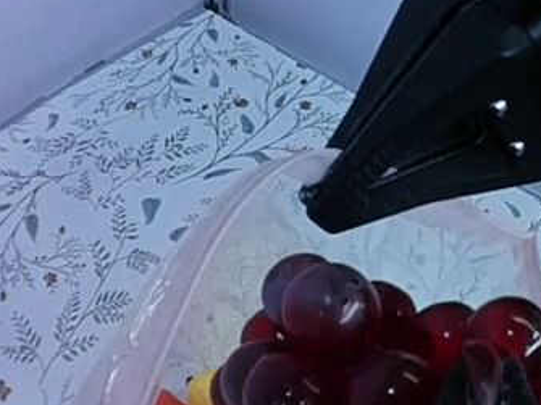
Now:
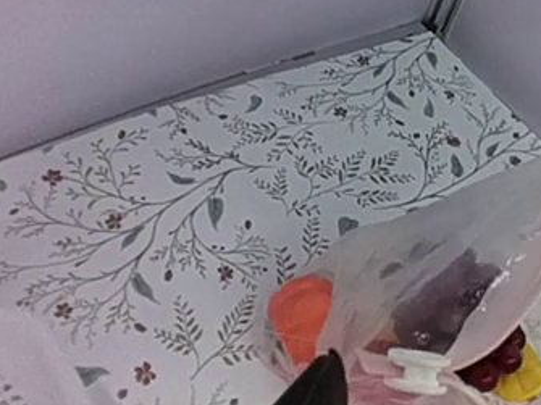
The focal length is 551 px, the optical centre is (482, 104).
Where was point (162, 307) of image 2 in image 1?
[3, 326]
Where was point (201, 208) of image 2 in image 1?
[19, 228]
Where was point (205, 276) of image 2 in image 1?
[34, 287]
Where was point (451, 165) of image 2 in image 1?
[241, 125]
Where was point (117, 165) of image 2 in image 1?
out of view
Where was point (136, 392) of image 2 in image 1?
out of view
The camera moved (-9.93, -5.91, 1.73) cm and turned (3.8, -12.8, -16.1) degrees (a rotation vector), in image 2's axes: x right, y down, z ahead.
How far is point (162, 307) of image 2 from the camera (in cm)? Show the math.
In image 1: (3, 326)
Lens distortion: too large to triangulate
Depth by eye ≈ 35.1 cm
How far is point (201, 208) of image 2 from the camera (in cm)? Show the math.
In image 1: (19, 228)
Lens distortion: too large to triangulate
Depth by eye ≈ 42.3 cm
